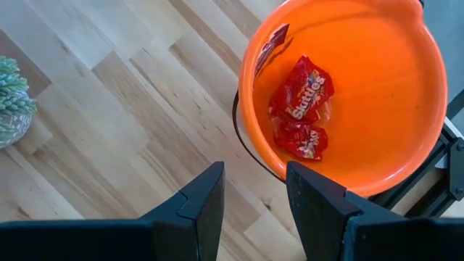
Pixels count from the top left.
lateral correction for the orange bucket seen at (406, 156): 13.0 centimeters right
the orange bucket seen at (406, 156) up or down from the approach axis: down
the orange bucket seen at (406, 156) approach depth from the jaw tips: 7.8 centimeters
